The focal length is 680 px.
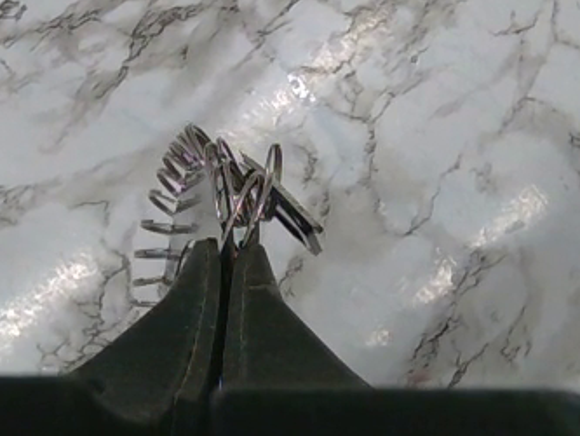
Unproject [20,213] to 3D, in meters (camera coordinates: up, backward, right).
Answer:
(0.002, -0.306, -0.123)

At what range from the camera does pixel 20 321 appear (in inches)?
11.84

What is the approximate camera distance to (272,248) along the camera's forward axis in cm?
33.0

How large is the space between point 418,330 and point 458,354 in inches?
0.93

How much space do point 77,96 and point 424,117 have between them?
6.89 inches

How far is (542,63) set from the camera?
375 millimetres

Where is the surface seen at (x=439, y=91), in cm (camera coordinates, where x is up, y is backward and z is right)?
(6.7, -36.0, 7.9)

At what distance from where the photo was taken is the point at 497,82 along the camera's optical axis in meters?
0.368

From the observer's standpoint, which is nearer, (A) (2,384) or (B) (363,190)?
(A) (2,384)

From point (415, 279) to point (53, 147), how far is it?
18.6 cm

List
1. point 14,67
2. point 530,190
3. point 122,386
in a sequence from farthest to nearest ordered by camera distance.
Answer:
point 530,190, point 14,67, point 122,386

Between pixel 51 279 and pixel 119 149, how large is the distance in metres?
0.068

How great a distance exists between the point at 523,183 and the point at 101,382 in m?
0.323

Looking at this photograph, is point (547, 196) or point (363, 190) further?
point (547, 196)

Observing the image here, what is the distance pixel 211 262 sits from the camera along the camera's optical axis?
130 millimetres

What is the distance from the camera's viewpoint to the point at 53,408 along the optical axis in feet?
0.119

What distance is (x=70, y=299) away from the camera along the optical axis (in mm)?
307

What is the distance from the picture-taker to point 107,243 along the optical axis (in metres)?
0.313

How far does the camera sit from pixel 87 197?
1.029ft

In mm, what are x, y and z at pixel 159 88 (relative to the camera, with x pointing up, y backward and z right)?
(63, -327, -64)

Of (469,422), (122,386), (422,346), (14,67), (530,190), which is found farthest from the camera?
(530,190)

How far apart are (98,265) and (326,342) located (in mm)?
113

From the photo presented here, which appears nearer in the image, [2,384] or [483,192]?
[2,384]
